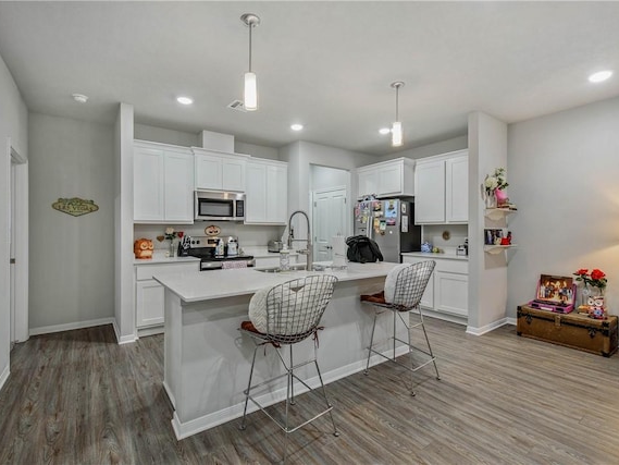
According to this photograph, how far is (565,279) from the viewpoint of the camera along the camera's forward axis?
396 centimetres

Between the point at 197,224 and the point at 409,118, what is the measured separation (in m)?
3.34

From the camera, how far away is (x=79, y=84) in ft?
10.5

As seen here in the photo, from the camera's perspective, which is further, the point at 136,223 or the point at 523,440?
the point at 136,223

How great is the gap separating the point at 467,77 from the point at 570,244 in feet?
7.99

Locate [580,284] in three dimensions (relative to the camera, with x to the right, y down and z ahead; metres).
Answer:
(3.23, 0.62, 3.92)

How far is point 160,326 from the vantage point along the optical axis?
4.02 meters

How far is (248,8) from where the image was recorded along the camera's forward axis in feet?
7.01

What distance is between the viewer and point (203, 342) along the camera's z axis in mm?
2123

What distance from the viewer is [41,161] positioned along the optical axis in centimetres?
406

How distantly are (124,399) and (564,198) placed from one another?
5.04m

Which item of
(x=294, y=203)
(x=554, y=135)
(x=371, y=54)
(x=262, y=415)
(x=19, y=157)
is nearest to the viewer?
(x=262, y=415)

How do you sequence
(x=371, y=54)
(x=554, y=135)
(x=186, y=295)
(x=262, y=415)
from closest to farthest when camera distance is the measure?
(x=186, y=295) → (x=262, y=415) → (x=371, y=54) → (x=554, y=135)

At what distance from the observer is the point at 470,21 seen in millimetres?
2280

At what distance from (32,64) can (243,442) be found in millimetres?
3497

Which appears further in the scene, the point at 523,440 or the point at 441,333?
the point at 441,333

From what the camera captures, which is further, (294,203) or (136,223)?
(294,203)

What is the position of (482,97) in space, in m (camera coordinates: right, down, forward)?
(1.89, -1.48, 3.59)

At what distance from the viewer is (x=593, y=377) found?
2903mm

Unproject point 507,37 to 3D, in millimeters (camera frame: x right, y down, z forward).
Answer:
(1493, -1470, 2479)

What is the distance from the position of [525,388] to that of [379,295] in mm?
1376

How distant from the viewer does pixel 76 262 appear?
428cm

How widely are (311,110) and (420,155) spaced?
8.20 feet
